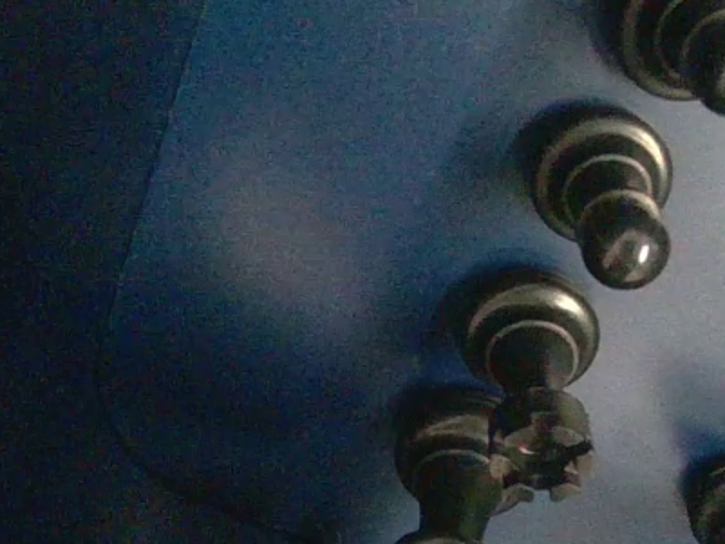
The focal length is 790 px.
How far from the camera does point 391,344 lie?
106mm

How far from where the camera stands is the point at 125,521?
115 mm

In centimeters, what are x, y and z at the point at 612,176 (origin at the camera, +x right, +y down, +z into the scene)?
(2.6, -1.0, 8.1)

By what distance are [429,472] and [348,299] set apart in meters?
0.027

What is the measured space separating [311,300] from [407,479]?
0.030 meters

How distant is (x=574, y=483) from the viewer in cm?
8.0

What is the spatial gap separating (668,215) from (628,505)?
4.9 centimetres

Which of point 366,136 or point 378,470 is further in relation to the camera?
point 378,470

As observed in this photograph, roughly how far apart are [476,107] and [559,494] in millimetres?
44

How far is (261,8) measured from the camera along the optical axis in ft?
0.283

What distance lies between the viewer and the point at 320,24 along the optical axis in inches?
3.40

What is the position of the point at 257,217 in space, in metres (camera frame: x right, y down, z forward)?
(-0.013, -0.007, 0.099)

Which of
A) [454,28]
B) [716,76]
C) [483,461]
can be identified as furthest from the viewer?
[483,461]

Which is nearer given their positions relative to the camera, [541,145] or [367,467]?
[541,145]

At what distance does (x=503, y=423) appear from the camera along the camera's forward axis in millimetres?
79

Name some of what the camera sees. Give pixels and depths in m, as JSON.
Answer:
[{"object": "dark blue tray", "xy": [337, 152], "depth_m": 0.093}]

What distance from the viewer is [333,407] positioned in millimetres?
113

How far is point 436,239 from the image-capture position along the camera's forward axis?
98 millimetres
